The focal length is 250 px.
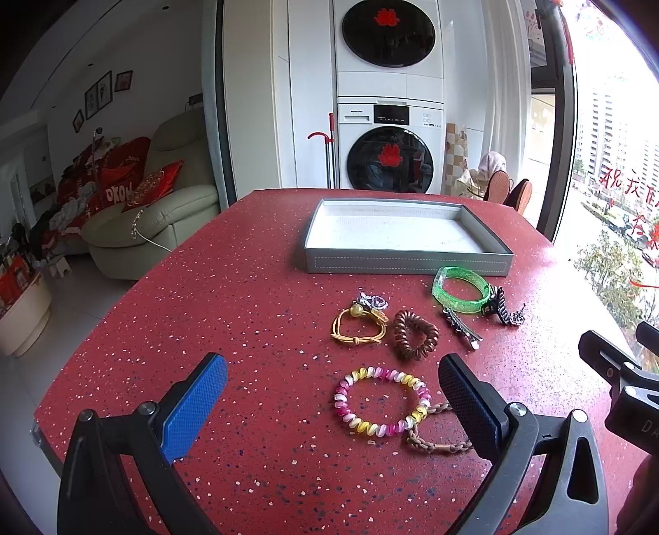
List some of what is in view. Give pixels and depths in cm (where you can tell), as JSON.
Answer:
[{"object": "tan braided cord bracelet", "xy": [440, 446]}, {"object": "red speckled tabletop", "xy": [246, 288], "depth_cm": 30.7}, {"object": "pink-yellow-white spiral coil bracelet", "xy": [381, 401]}, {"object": "gold bead", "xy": [357, 310], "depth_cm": 25.2}]

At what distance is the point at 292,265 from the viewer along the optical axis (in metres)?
0.347

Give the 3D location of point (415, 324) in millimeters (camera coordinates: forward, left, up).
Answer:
(239, -82, -42)

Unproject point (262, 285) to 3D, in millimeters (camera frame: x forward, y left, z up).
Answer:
(311, 88, -5)

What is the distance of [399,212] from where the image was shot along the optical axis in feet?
1.554

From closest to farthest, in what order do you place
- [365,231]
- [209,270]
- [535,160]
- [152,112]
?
[209,270] < [365,231] < [535,160] < [152,112]

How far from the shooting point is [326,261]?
1.028 ft

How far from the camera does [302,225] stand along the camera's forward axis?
45.9cm

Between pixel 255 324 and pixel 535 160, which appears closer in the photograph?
pixel 255 324

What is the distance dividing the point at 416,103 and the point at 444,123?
0.622ft

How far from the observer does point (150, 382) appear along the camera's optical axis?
186 mm

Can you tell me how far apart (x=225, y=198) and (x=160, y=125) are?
103.5cm

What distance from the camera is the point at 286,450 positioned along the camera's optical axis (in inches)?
5.79

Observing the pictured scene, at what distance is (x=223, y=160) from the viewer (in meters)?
1.126

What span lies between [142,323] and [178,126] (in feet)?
5.784

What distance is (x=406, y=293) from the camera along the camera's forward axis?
287 millimetres

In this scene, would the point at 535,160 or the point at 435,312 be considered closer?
the point at 435,312

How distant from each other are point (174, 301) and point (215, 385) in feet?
0.834
